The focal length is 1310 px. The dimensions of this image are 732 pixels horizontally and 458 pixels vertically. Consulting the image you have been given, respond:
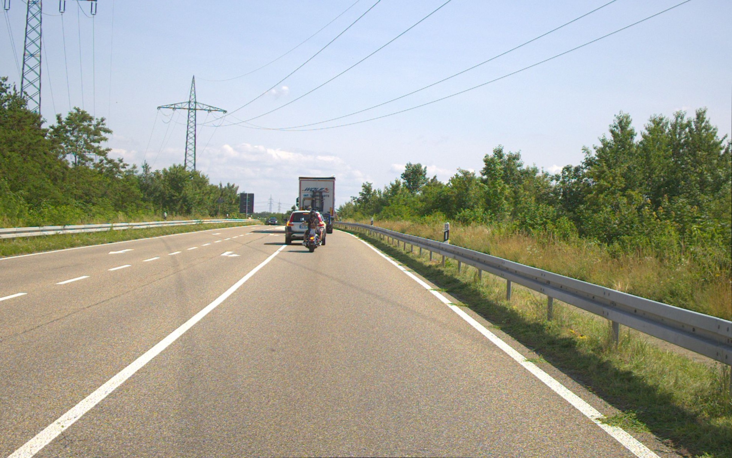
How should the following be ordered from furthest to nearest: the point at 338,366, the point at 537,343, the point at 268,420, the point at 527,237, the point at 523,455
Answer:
the point at 527,237, the point at 537,343, the point at 338,366, the point at 268,420, the point at 523,455

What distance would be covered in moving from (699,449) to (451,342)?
694 cm

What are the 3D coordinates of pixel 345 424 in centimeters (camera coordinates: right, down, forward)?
(-13, 141, 926)

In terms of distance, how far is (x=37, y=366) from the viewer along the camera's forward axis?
12.3 m

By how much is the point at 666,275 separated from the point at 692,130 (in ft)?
164

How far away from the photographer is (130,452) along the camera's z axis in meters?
8.09

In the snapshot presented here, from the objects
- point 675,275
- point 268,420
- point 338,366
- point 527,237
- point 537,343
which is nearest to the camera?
point 268,420

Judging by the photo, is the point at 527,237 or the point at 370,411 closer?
the point at 370,411

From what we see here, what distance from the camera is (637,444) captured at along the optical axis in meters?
8.64

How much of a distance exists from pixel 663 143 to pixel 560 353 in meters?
57.1

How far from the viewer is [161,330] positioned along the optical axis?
1611cm

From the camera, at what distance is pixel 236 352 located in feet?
45.1

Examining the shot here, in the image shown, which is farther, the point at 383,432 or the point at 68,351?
the point at 68,351

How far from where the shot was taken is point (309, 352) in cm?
1392

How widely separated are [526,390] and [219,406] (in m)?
2.78

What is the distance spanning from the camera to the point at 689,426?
9202 millimetres

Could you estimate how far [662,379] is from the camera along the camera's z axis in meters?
11.1

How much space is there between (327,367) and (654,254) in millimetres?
19207

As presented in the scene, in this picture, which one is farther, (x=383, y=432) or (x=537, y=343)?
(x=537, y=343)

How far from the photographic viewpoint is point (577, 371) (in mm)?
12547

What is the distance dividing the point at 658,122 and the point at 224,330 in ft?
186

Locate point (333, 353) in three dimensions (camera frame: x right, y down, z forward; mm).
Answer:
(-320, 1356, 13760)

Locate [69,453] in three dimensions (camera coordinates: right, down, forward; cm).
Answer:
(-180, 139, 799)
